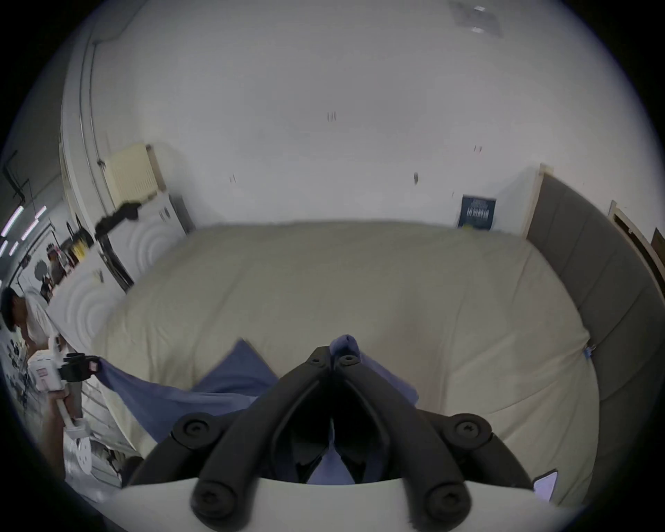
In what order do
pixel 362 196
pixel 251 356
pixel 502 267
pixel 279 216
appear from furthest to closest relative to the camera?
pixel 279 216, pixel 362 196, pixel 502 267, pixel 251 356

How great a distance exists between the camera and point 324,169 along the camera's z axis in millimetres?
831

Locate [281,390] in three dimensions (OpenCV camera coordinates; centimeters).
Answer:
(-2.1, 5.1, 6.9)

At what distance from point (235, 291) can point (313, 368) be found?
0.604m

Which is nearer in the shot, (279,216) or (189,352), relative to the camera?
(189,352)

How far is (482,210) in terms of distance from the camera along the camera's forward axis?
719 millimetres

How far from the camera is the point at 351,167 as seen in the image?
796 millimetres

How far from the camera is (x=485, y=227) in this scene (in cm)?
75.4

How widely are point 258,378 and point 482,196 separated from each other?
1059mm

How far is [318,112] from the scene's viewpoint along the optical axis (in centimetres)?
66.6

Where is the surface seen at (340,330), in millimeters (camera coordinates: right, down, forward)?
(18, 152, 445)

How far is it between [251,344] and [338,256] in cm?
39.5

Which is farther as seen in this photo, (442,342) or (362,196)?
(362,196)

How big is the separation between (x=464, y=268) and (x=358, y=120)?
0.689 metres

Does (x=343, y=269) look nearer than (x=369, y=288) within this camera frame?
No

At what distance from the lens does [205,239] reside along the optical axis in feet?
3.215

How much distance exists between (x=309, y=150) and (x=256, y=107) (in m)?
0.358

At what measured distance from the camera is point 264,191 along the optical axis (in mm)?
980

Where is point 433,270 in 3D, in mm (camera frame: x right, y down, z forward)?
(309, 13, 554)

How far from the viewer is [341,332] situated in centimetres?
44.3

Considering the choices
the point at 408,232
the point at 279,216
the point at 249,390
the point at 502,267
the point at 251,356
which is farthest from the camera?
the point at 279,216

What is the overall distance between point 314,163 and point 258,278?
1.881ft

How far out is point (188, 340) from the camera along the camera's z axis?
454mm
